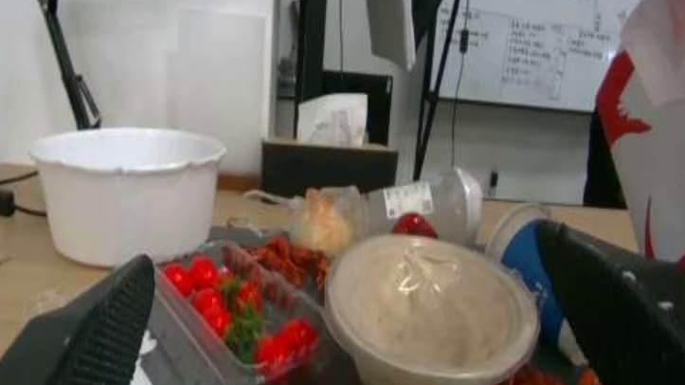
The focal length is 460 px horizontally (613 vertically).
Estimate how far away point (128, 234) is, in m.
0.486
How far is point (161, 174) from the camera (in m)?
0.475
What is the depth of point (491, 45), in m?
2.606
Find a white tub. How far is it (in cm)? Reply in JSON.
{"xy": [123, 189], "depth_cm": 46.4}
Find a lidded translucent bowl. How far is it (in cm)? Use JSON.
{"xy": [427, 331], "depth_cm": 36.3}
